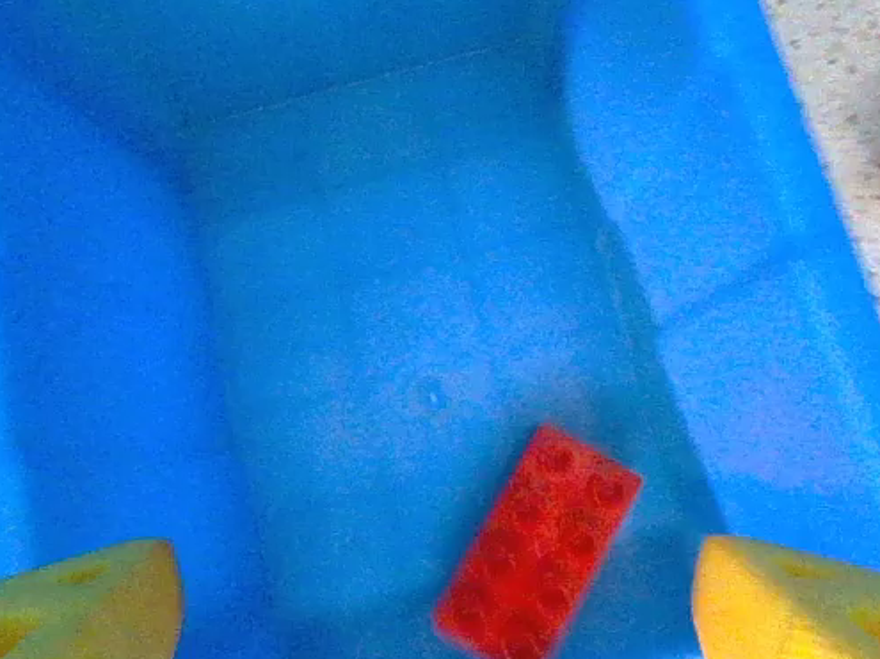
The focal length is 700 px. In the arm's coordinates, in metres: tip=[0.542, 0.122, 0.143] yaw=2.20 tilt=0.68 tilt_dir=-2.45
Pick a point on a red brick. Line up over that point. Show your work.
Red brick: at (539, 549)
Spot straight below the gripper: (457, 518)
Error right in the image ≈ 0.023 m
Error up in the image ≈ -0.007 m
Image right, in the arm's axes = (cos(yaw), sin(yaw)) = (cos(2.20), sin(2.20)) = (-0.589, 0.808)
Image up, in the arm's axes = (-sin(yaw), cos(yaw)) = (-0.808, -0.589)
Move = error right × image right + error up × image up = 0.023 × (-0.589, 0.808) + (-0.007) × (-0.808, -0.589) = (-0.008, 0.023) m
New position = tip + move = (0.542, 0.122) + (-0.008, 0.023) = (0.534, 0.145) m
Distance to move = √((-0.008)² + 0.023²) = 0.024 m
Lined up before the move (within 0.02 m)? 0.024 ≥ 0.02, so no
